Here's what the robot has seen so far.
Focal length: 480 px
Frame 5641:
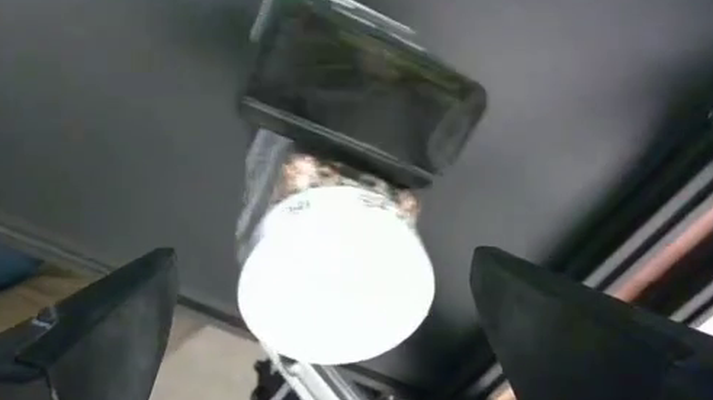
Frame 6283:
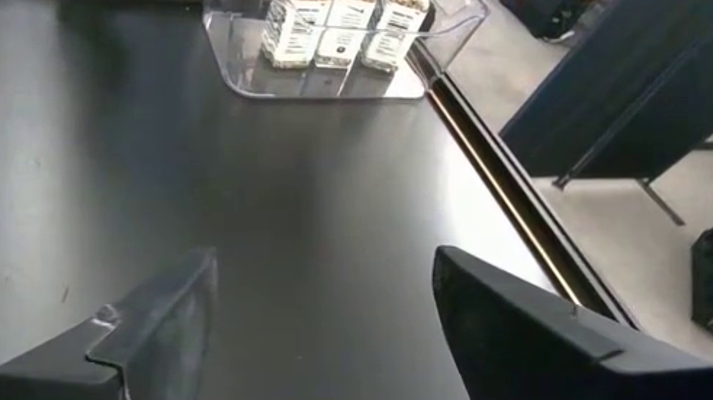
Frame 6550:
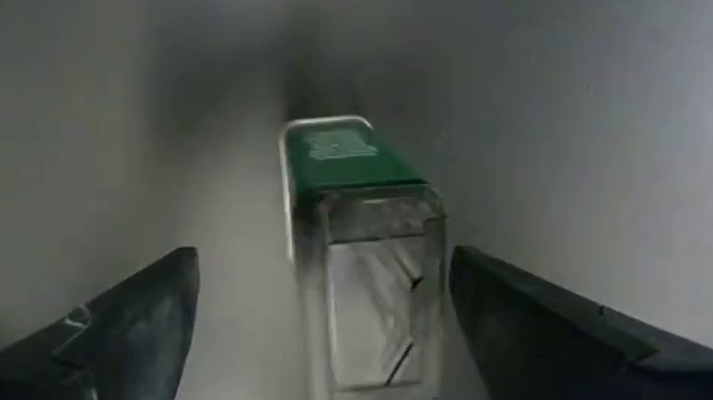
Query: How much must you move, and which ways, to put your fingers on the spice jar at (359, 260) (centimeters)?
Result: right by 0.5 / up by 0.4 / back by 0.2
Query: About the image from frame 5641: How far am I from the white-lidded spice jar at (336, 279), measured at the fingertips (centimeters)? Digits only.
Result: 1.6
